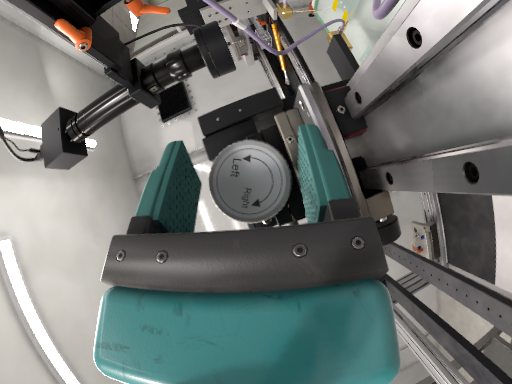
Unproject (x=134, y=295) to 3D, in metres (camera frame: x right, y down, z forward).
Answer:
(-0.038, 0.032, 0.058)

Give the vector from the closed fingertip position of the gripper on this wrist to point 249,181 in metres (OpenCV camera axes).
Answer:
(0.003, 0.014, 0.009)

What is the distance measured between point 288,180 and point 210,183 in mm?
49

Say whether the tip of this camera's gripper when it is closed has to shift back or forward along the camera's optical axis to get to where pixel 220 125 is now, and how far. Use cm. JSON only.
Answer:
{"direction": "forward", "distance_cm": 4.3}

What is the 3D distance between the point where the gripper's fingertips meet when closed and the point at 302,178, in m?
0.036

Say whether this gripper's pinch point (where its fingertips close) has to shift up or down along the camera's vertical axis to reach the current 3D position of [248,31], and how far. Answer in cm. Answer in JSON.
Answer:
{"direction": "up", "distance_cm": 8.6}

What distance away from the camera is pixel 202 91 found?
1.779 metres

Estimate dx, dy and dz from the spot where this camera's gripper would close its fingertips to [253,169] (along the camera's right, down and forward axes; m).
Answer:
(0.005, 0.006, 0.009)

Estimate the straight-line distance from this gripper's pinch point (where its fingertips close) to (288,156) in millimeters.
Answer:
42

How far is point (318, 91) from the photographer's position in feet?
0.402

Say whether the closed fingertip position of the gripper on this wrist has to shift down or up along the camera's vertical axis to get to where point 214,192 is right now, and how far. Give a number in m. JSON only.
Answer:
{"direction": "down", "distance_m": 0.021}

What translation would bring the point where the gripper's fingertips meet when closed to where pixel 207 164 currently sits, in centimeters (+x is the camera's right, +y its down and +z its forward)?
(-38.6, -20.3, 165.9)

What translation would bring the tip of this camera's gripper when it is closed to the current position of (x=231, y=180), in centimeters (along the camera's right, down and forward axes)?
(-0.9, 1.3, 1.0)

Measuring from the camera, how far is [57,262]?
80.0 centimetres

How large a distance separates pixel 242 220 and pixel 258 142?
1.96 inches

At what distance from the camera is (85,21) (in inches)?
4.46

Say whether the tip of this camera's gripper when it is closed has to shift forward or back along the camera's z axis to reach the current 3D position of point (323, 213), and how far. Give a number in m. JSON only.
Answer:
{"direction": "back", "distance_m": 0.046}

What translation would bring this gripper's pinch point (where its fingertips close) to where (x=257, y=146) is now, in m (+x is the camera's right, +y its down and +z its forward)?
(0.008, -0.008, 0.008)

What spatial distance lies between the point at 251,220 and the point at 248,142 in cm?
4.9

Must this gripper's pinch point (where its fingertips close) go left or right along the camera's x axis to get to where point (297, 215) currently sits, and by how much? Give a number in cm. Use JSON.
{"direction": "right", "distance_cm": 3.7}
